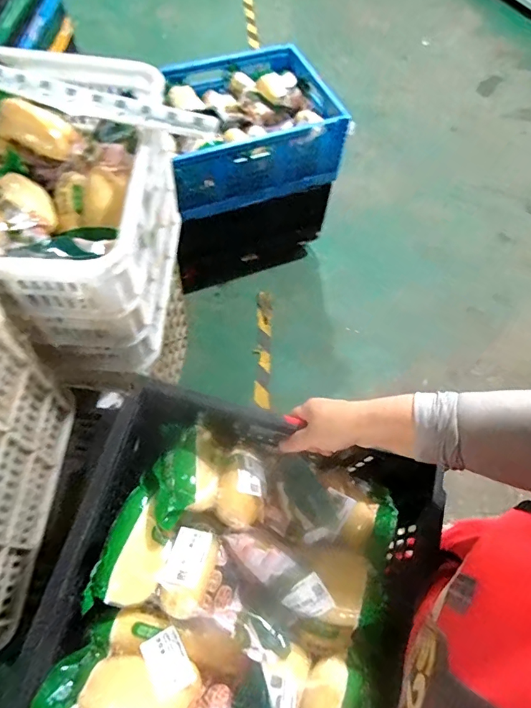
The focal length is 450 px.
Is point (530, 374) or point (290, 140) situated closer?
point (290, 140)

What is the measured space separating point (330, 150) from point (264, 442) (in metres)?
1.074

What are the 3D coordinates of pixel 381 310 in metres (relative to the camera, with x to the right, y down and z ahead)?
(0.430, -0.164, 1.667)

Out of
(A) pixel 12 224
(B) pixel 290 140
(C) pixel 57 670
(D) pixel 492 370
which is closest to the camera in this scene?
(C) pixel 57 670

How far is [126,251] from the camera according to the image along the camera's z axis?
62.9 cm

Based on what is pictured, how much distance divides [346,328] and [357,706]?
4.052 feet

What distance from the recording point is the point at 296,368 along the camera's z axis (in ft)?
4.982

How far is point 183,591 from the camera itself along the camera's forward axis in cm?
49.1

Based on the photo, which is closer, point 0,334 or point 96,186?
point 0,334

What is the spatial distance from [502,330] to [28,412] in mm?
1614

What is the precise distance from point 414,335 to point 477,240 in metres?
0.621

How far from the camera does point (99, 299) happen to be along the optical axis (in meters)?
0.640

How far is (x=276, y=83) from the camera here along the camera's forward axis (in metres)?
1.467

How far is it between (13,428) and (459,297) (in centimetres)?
160.3

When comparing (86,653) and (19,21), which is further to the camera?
(19,21)

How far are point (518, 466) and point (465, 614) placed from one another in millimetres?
209

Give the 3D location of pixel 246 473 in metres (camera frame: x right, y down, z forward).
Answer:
(-0.024, 0.150, 0.561)

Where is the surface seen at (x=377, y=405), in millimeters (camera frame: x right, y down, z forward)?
(118, 54, 472)

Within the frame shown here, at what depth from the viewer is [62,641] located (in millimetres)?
482

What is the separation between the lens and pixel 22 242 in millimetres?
638

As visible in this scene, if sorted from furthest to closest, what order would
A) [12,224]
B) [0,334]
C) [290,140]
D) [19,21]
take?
[290,140]
[19,21]
[12,224]
[0,334]

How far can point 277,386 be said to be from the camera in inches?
58.19

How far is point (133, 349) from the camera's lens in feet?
2.608
